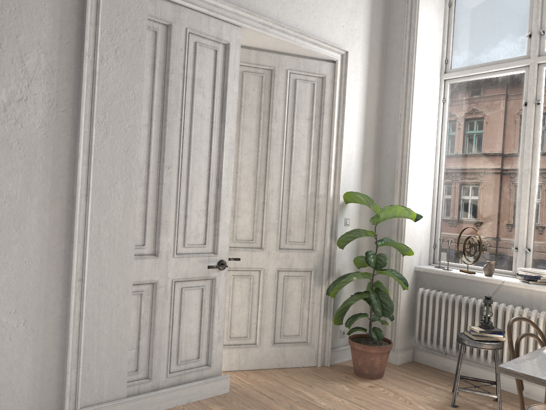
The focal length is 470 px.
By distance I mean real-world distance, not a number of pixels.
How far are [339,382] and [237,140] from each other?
224 cm

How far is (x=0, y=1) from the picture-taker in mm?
2553

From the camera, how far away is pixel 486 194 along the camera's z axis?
4.48 meters

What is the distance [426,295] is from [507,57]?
2.33 metres

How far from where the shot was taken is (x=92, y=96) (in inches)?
114

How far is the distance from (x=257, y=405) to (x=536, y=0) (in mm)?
4143

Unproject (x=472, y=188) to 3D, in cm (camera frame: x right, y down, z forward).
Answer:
(194, -20, 459)

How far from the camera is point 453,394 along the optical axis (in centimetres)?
364

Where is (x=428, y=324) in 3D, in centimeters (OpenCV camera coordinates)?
(146, 108, 442)

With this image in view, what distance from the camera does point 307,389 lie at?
3817mm

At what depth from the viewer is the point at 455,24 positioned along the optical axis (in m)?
4.78

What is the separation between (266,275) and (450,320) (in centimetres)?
172

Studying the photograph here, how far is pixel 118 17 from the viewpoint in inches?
117

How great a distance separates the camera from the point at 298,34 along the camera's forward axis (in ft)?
13.0

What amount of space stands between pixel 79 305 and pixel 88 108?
3.95 ft

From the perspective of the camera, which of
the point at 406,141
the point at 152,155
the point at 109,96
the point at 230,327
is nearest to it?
the point at 109,96

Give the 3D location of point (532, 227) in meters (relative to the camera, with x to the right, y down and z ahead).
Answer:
(2.28, 0.16, 4.15)

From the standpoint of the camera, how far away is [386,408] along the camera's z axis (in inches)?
140

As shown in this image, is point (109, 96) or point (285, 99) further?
point (285, 99)

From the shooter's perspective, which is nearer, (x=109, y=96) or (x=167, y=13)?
(x=109, y=96)

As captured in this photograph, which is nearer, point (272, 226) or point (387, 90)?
point (272, 226)

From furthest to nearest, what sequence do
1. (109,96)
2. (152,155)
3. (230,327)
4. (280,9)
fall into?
(230,327) > (280,9) > (152,155) > (109,96)

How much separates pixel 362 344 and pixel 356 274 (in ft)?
2.04
